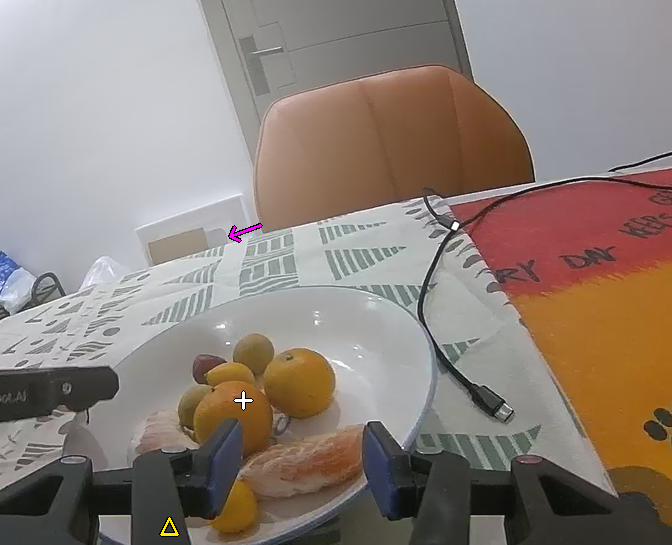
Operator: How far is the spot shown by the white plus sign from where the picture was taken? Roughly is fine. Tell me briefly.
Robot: Around 22 cm.
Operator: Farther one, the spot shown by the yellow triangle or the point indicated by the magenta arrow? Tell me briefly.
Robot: Probably the point indicated by the magenta arrow.
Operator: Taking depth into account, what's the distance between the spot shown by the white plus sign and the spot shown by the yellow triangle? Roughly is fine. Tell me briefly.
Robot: Somewhere around 16 cm.
